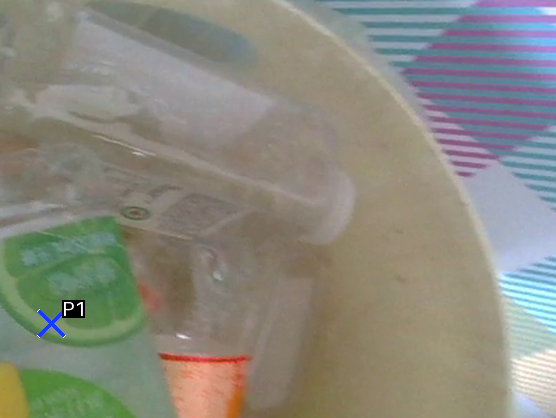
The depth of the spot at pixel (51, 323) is 14 cm.
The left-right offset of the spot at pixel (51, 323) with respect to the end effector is 6 cm to the left.
